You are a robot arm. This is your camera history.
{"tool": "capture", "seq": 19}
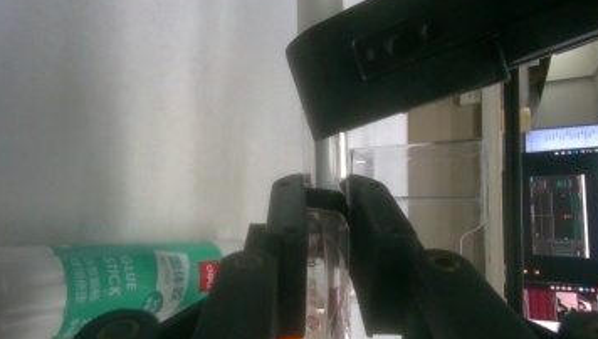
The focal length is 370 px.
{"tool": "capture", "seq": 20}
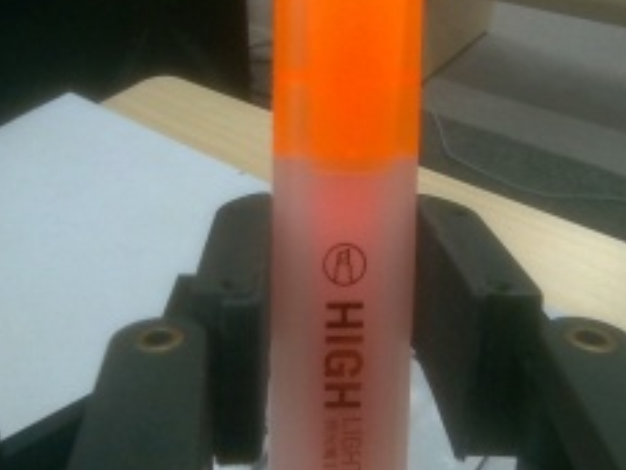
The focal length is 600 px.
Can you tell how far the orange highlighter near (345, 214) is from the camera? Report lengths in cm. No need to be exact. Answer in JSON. {"value_cm": 8}
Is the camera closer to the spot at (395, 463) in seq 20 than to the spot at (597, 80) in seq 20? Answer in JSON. {"value": true}
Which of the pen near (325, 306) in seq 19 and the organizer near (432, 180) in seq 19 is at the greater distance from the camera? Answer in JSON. {"value": "organizer"}
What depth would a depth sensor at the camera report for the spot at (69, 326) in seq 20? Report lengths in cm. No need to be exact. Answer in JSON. {"value_cm": 31}
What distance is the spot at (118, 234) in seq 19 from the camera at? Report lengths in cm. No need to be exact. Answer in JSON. {"value_cm": 12}
